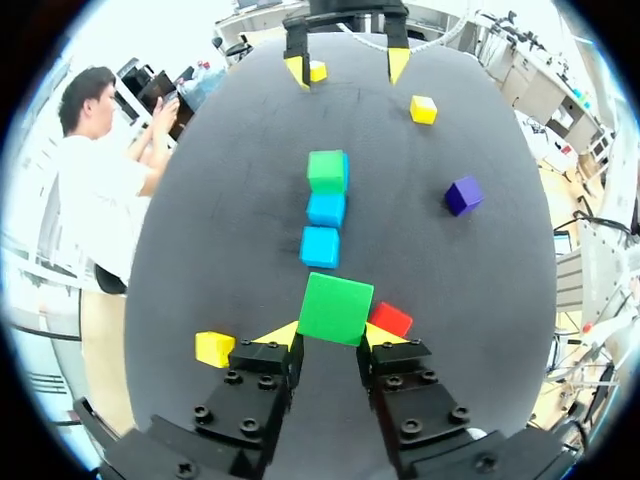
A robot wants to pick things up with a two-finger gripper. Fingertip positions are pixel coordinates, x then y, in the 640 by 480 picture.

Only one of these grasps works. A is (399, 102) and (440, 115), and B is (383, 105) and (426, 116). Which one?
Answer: A

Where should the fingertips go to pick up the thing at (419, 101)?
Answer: [[404, 112], [437, 116]]

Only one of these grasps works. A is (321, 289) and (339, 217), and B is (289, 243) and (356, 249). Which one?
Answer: B

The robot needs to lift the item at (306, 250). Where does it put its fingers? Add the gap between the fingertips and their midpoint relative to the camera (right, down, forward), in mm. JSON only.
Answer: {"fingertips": [[295, 248], [349, 253]], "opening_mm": 54, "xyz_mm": [-8, 7, 209]}

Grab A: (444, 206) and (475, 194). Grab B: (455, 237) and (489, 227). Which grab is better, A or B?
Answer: A

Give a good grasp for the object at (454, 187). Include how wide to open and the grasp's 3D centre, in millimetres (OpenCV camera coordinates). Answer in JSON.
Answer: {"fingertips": [[433, 184], [484, 215]], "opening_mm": 74, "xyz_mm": [152, -52, 208]}

